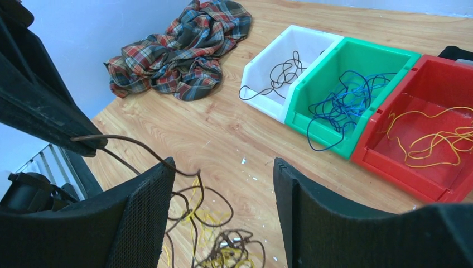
What's the left-right separation from the fingertips to the white plastic bin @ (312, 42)? Answer in cm. Use a full sentence.
Answer:
Measured sideways from the fingers, the position of the white plastic bin is 15.7cm right.
Would a 60cm advance of the TCP along its approach vector fall short of the white plastic bin?
Answer:
No
